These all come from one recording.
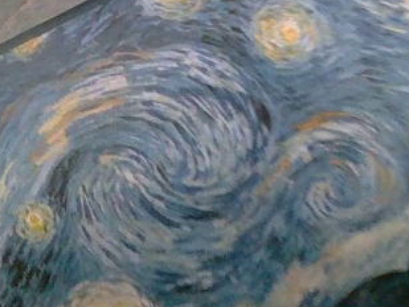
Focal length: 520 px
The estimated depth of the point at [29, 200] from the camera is 4.6 in.
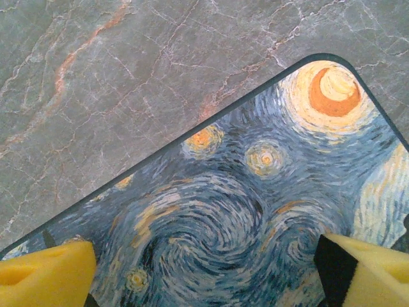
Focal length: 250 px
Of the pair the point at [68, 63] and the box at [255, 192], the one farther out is the point at [68, 63].
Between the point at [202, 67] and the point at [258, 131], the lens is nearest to the point at [258, 131].
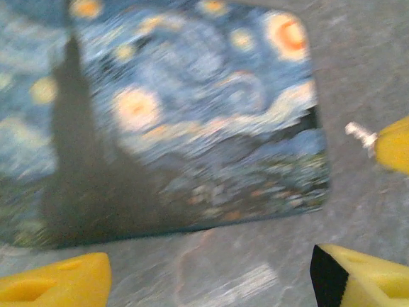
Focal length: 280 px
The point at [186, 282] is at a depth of 7.9 in.
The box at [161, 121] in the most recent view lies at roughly 5.4 in from the camera.
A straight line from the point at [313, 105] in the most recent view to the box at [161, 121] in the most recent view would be 3.9 in long.
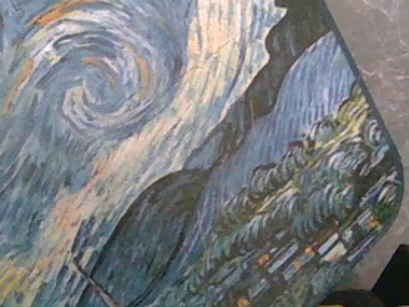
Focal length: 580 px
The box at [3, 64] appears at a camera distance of 3.6 in.
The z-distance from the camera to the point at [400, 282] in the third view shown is 2.8 in.
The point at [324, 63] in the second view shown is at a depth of 3.9 in.
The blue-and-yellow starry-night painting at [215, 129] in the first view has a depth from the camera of 4.4 in.
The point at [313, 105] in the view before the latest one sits 6.9 in from the camera.
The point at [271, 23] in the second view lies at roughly 7.0 in from the camera.
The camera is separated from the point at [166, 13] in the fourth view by 4.1 in.
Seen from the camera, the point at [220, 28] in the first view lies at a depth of 4.3 in.
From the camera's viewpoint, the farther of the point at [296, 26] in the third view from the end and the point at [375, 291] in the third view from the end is the point at [296, 26] in the third view from the end.
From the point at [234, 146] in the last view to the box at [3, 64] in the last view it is 1.8 in.
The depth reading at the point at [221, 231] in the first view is 4.5 in.
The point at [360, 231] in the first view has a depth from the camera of 4.4 in.
